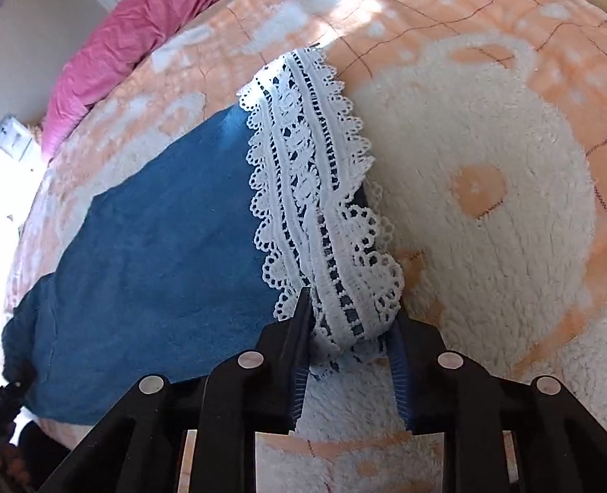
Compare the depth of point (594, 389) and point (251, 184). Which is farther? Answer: point (251, 184)
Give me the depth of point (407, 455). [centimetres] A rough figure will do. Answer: 10
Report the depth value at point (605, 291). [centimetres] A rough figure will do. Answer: 8
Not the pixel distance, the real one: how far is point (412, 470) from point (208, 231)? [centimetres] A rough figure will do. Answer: 16
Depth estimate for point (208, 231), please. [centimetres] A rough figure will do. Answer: 19
